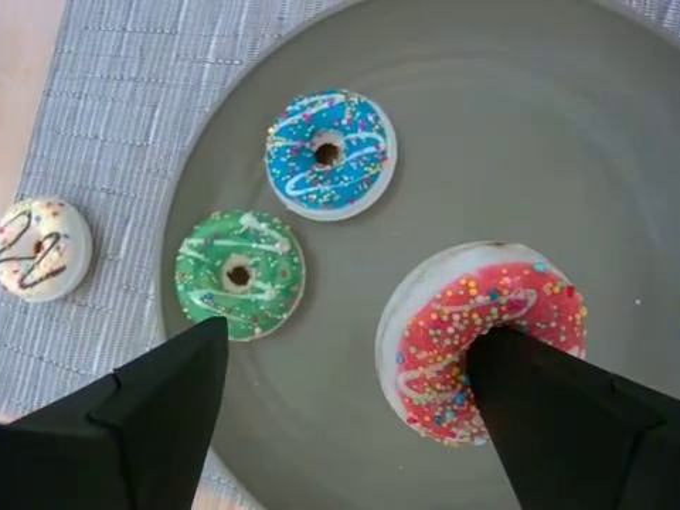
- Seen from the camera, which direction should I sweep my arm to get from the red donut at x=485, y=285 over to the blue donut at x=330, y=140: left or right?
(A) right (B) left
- B
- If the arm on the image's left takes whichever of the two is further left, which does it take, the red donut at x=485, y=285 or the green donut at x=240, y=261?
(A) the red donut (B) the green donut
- B
